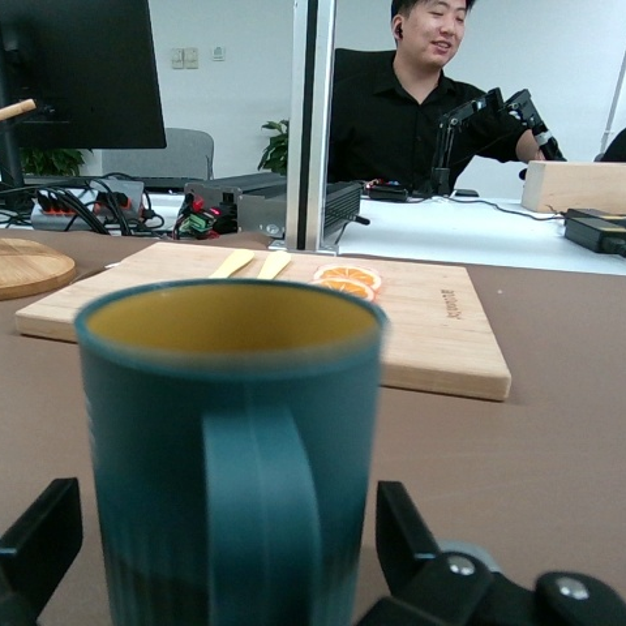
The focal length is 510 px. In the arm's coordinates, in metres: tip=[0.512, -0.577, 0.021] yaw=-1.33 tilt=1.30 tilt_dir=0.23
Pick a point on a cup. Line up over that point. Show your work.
Cup: pixel (231, 444)
Spot straight below the gripper: (228, 571)
Error right in the image ≈ 0.004 m
Error up in the image ≈ -0.052 m (measured parallel to the ground, though from here the point appears above the landing spot)
Image right, in the arm's axes = (cos(yaw), sin(yaw)) = (cos(-1.33), sin(-1.33)) = (0.238, -0.971)
Image up, in the arm's axes = (-sin(yaw), cos(yaw)) = (0.971, 0.238)
Move = error right × image right + error up × image up = 0.004 × (0.238, -0.971) + (-0.052) × (0.971, 0.238) = (-0.050, -0.016) m
Target = tip + move = (0.512, -0.577) + (-0.050, -0.016) = (0.462, -0.593) m
Distance to move = √((-0.050)² + (-0.016)²) = 0.052 m
Lined up before the move (within 0.02 m)? 0.052 ≥ 0.02, so no
